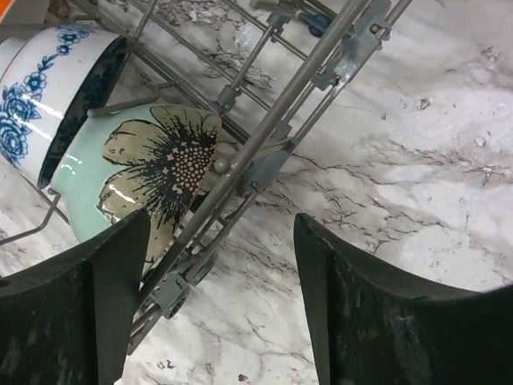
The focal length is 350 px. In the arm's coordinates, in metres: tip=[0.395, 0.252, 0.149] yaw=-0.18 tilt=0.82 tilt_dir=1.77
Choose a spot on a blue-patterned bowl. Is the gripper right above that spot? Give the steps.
Blue-patterned bowl: pixel (63, 75)
Where the gripper would land: (219, 220)
Offset right in the image ≈ -0.094 m
Offset up in the image ≈ 0.070 m
Image right, in the arm's axes = (cos(yaw), sin(yaw)) = (cos(-0.18), sin(-0.18)) = (0.984, -0.179)
Image up, in the arm's axes = (-sin(yaw), cos(yaw)) = (0.179, 0.984)
Move = offset right × image right + offset up × image up = -0.094 × (0.984, -0.179) + 0.070 × (0.179, 0.984) = (-0.080, 0.086) m
New position = tip + move = (0.395, 0.252) + (-0.080, 0.086) = (0.315, 0.338) m
Distance to move = √((-0.080)² + 0.086²) = 0.117 m
Lined up (within 0.02 m)? 0.117 ≥ 0.02, so no
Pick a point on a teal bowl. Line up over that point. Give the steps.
Teal bowl: pixel (145, 155)
Where the gripper would land: (219, 220)
Offset right in the image ≈ -0.041 m
Offset up in the image ≈ 0.028 m
Image right, in the arm's axes = (cos(yaw), sin(yaw)) = (cos(-0.18), sin(-0.18)) = (0.984, -0.179)
Image up, in the arm's axes = (-sin(yaw), cos(yaw)) = (0.179, 0.984)
Move = offset right × image right + offset up × image up = -0.041 × (0.984, -0.179) + 0.028 × (0.179, 0.984) = (-0.035, 0.035) m
New position = tip + move = (0.395, 0.252) + (-0.035, 0.035) = (0.360, 0.287) m
Distance to move = √((-0.035)² + 0.035²) = 0.049 m
Lined up to begin with (within 0.02 m)? 0.049 ≥ 0.02, so no
